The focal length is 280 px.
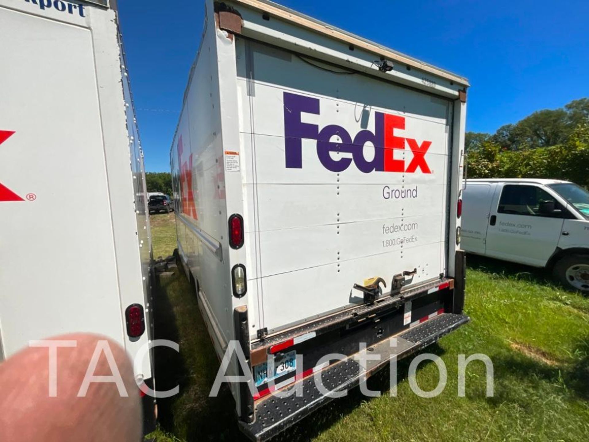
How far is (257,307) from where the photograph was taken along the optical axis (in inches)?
80.5

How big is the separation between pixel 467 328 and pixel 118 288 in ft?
14.5

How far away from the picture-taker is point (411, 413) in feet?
8.36

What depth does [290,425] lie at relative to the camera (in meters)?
1.91

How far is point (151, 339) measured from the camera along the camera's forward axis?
7.38ft

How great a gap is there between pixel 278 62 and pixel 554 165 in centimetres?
1197

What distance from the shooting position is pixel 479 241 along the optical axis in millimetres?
6605

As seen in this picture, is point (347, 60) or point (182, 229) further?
point (182, 229)

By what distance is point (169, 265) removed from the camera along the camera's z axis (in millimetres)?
8062

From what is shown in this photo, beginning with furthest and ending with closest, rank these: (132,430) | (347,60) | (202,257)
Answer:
1. (202,257)
2. (347,60)
3. (132,430)

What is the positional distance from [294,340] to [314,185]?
3.99 ft

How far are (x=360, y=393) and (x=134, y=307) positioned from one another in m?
2.38

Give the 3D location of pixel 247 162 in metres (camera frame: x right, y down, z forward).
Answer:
(-0.33, -0.41, 1.92)

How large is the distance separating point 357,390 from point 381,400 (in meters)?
0.26

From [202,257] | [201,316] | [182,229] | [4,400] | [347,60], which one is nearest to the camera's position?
[4,400]

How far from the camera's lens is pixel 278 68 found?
2.00 m

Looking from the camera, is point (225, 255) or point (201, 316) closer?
point (225, 255)

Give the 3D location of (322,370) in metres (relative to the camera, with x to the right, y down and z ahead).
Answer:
(0.24, 1.30, 2.39)

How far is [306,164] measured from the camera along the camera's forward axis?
217 centimetres

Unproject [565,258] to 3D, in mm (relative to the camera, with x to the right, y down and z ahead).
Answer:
(5178, 723, 5254)

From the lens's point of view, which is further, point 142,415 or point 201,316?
point 201,316

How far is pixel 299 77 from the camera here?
210cm

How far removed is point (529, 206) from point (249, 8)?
6706 millimetres
